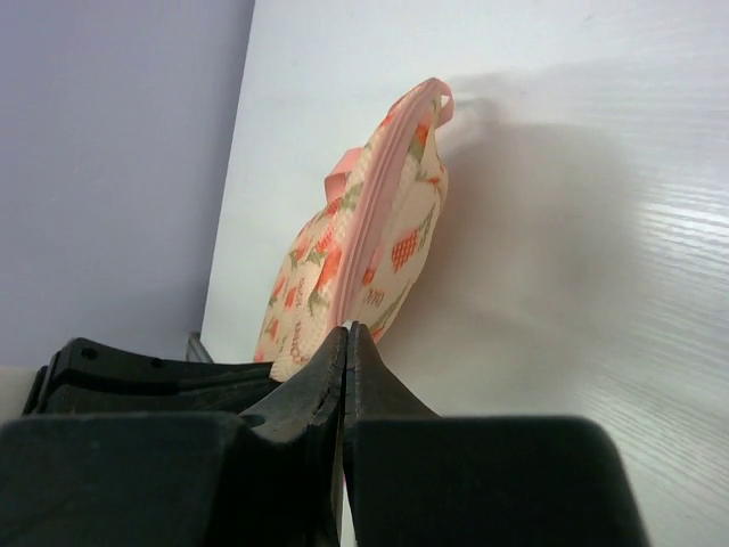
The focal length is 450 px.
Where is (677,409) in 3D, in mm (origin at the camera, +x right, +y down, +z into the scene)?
(129, 55, 185)

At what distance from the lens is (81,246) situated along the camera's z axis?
0.63 meters

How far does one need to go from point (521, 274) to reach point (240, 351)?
401mm

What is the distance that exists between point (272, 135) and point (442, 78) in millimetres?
271

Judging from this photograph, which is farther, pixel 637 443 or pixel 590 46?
pixel 590 46

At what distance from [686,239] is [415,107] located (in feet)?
0.42

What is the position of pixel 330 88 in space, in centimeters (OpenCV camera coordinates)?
(-3.4, -17.8, 42.5)

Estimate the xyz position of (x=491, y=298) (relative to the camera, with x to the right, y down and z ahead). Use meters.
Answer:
(0.073, 0.012, 0.263)

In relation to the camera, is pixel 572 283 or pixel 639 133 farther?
pixel 572 283

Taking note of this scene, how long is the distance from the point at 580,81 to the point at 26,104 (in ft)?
2.07

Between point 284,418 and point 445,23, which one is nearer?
point 284,418

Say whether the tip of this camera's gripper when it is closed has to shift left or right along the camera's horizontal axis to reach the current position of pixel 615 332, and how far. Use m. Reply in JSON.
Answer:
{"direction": "right", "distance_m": 0.120}

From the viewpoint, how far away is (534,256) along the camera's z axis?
242 millimetres

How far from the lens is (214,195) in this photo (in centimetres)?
70.6

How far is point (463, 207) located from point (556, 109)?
77 millimetres

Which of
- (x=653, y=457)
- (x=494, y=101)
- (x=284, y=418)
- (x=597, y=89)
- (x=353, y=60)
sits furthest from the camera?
(x=353, y=60)

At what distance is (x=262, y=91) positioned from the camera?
55.7cm

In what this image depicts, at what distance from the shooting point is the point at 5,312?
60.0 centimetres

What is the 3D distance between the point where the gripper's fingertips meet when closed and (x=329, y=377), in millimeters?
53

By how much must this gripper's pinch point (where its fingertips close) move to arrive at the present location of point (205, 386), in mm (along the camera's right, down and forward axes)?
(-80, 39, 89)

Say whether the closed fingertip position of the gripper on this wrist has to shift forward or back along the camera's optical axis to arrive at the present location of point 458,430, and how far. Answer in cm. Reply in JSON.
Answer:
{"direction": "back", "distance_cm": 11.6}

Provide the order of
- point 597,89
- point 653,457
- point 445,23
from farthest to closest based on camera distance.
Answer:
point 445,23 → point 597,89 → point 653,457

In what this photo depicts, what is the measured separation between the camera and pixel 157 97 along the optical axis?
24.60 inches

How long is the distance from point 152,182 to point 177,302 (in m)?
0.19

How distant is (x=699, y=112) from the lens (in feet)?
0.61

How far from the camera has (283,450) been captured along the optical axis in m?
0.04

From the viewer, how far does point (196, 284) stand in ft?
2.41
